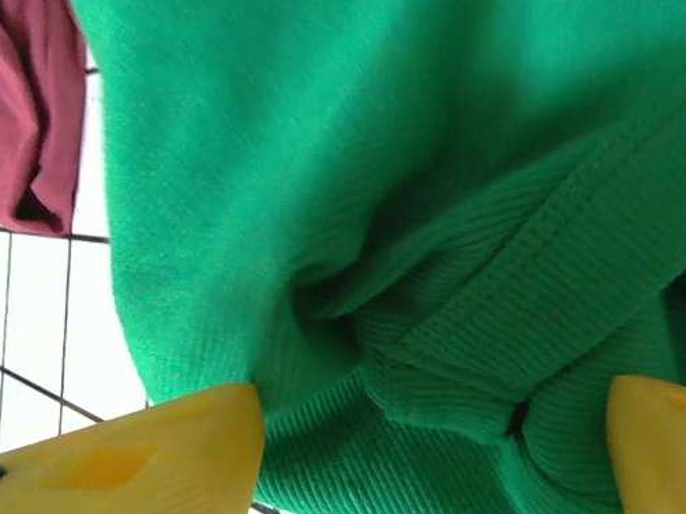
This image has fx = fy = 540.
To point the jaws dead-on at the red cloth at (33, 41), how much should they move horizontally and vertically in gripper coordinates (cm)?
Left: 22.5 centimeters and up: 2.2 centimeters.
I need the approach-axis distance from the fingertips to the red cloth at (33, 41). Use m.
0.248 meters.
